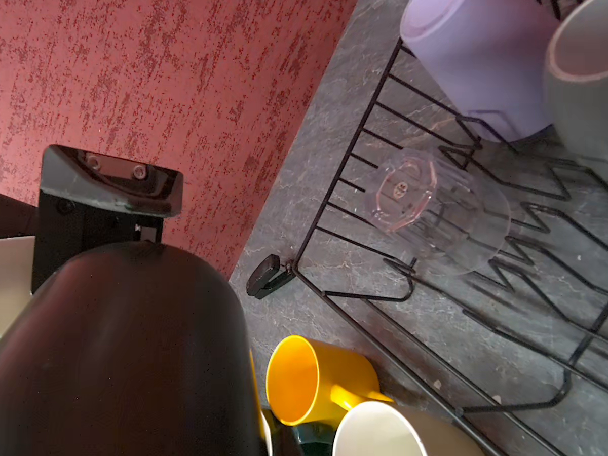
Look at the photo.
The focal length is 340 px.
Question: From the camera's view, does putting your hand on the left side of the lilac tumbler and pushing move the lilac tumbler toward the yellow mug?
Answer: No

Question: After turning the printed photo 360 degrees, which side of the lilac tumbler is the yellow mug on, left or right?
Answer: Left

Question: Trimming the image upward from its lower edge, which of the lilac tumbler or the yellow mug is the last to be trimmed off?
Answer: The lilac tumbler

